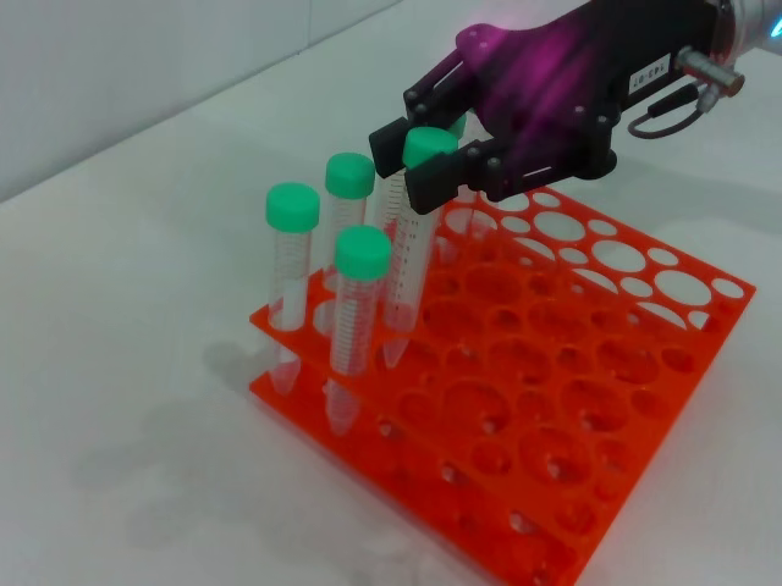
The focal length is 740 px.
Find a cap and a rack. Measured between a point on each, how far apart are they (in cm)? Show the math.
Cap: pixel (428, 144), depth ≈ 27.6 cm
Rack: pixel (574, 415), depth ≈ 32.9 cm
Gap in the image plane ≈ 12.8 cm
Depth gap = 32.9 - 27.6 = 5.3 cm
Distance = sqrt(gap in the image plane^2 + depth gap^2) = sqrt(12.8^2 + 5.3^2) = 13.9 cm
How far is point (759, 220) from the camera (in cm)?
54.2
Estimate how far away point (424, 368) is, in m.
0.319
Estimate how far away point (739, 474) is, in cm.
36.3
